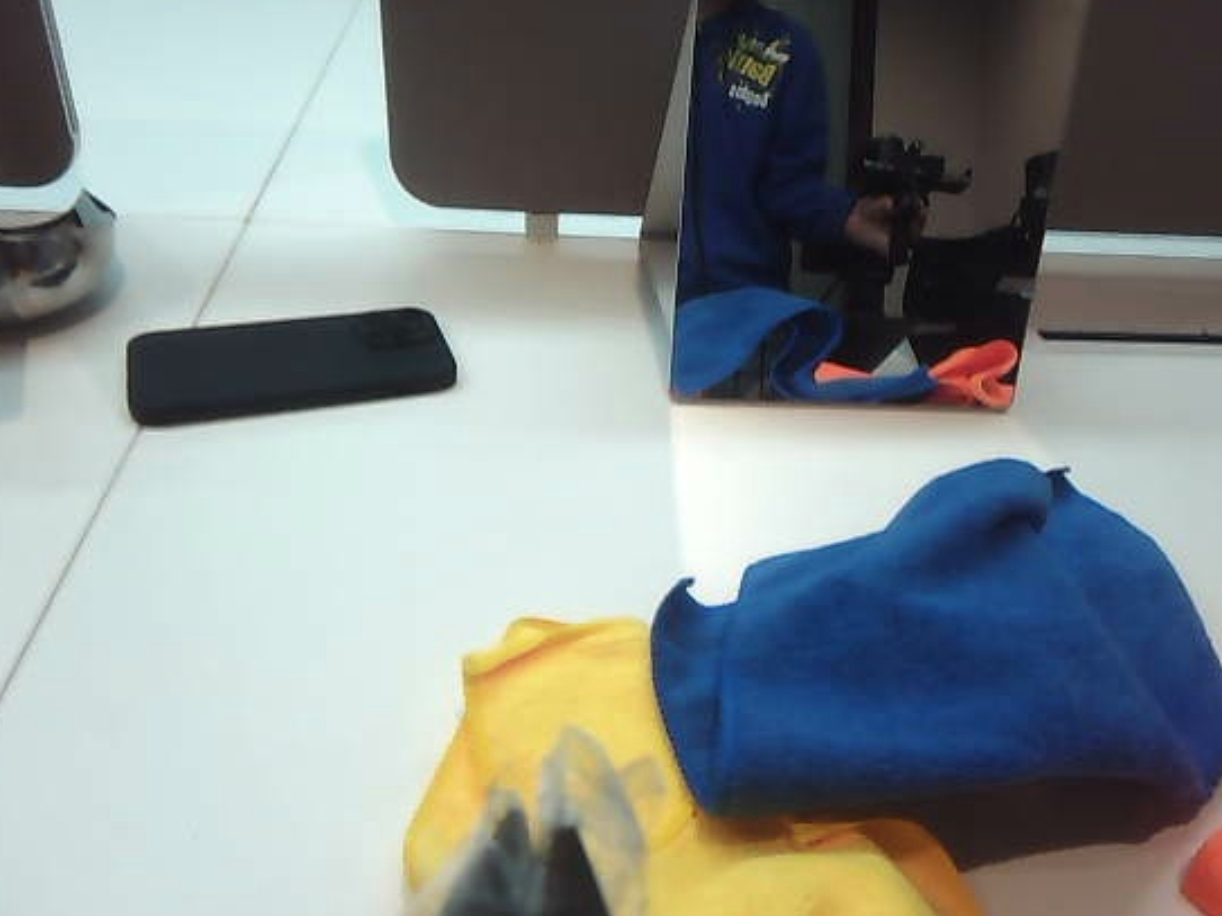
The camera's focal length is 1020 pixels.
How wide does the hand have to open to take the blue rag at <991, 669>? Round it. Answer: 11 cm wide.
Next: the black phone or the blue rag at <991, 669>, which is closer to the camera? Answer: The blue rag is in front.
